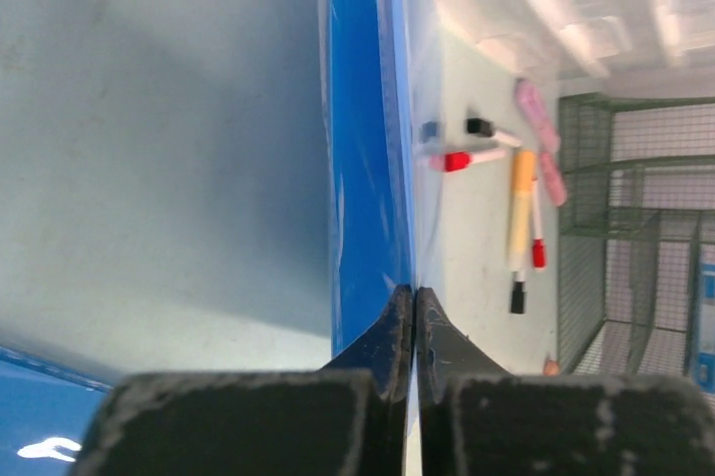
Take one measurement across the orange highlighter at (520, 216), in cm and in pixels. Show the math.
Actual size ≈ 11.9 cm
Edge pixels: (517, 271), (525, 151)
Size in pixels = sqrt((525 - 517)^2 + (271 - 151)^2) = 120 px
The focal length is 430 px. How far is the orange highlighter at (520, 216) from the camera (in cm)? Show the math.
Depth = focal length * actual size / size in pixels = 430 * 11.9 / 120 = 42.6 cm
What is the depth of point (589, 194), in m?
0.679
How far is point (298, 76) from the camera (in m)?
0.204
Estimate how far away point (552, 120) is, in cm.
52.4
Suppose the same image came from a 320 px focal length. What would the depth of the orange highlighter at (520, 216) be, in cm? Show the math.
Depth = focal length * actual size / size in pixels = 320 * 11.9 / 120 = 31.7 cm
